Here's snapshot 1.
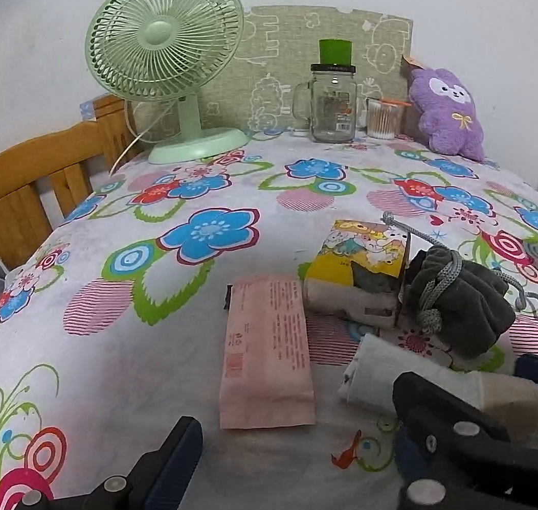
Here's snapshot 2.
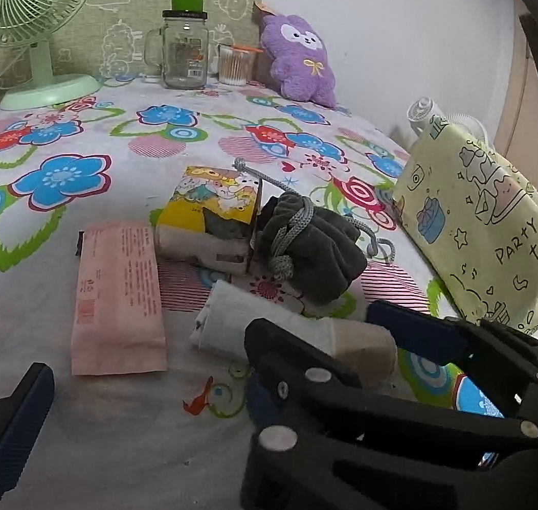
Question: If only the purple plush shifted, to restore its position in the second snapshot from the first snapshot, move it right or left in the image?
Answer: Left

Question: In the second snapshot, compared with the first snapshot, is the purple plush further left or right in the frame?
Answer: Left

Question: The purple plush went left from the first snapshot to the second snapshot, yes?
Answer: Yes

